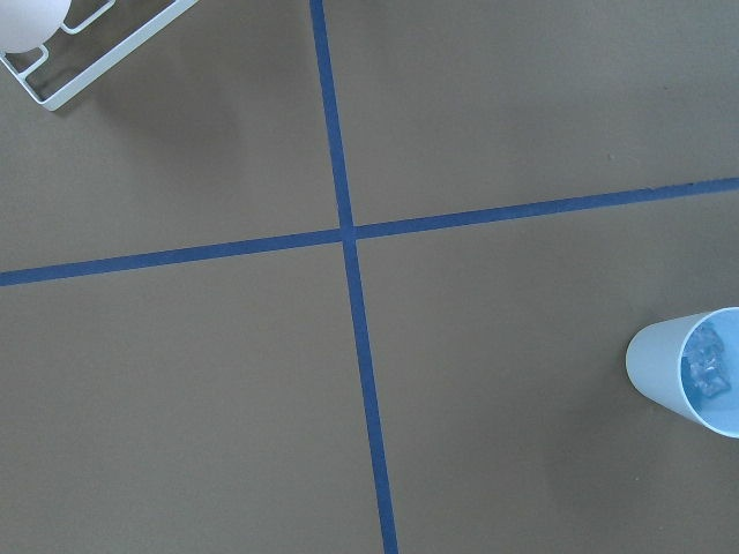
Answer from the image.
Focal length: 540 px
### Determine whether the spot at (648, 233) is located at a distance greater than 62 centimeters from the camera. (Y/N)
N

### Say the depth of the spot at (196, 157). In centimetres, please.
39.7 centimeters

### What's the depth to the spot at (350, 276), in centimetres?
39.5 centimeters

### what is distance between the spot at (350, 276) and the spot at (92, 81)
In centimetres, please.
24.0 centimeters

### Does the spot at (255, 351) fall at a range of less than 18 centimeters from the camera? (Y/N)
N

